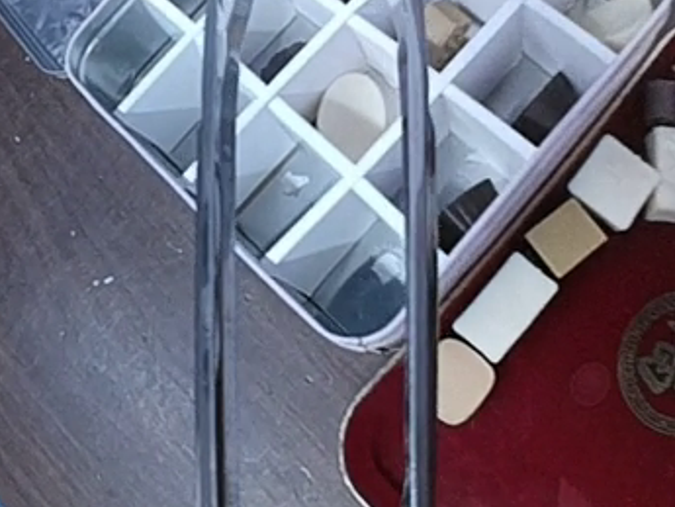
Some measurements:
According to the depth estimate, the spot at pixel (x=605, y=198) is 23.0 centimetres from the camera.
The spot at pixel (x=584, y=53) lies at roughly 21.7 centimetres from the camera.
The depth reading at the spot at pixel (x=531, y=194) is 22.9 centimetres.
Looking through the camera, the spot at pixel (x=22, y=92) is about 32.7 centimetres away.
